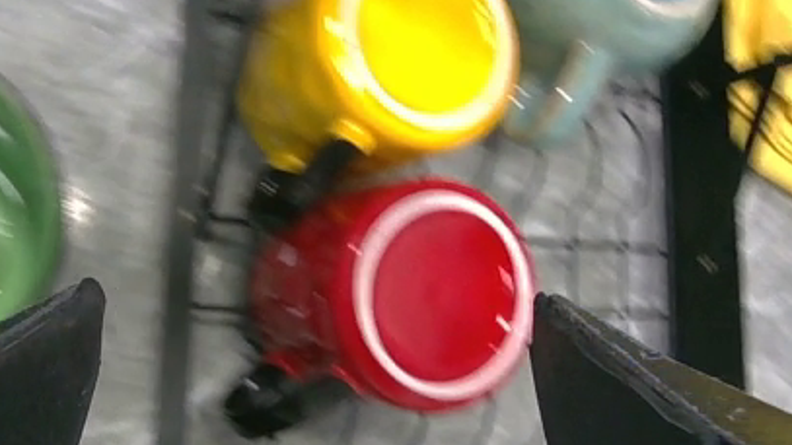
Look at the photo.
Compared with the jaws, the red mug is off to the right.
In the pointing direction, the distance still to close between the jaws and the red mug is 6.1 cm.
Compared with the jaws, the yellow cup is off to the right.
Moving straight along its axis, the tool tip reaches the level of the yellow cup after 12.6 cm.
